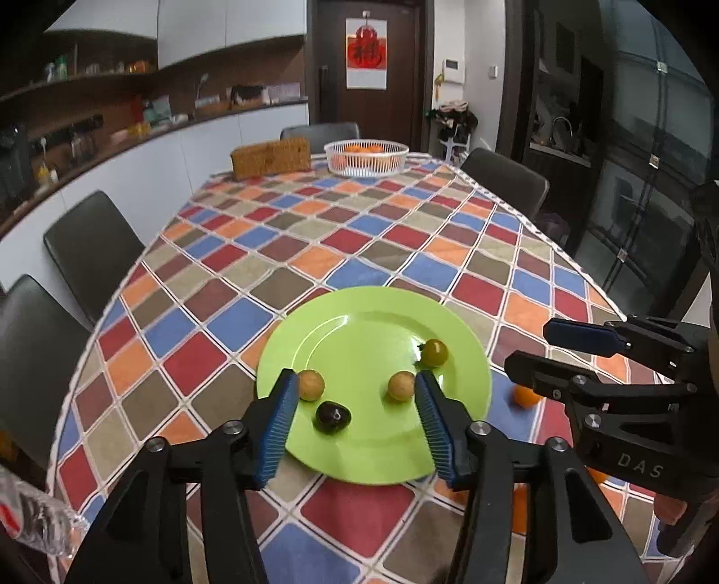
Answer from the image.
the dark fruit located at <333, 416> aperture needed: 27 millimeters.
distant one of the green plate, the wicker box located at <288, 155>: The wicker box.
depth reading for the white basket: 717 millimeters.
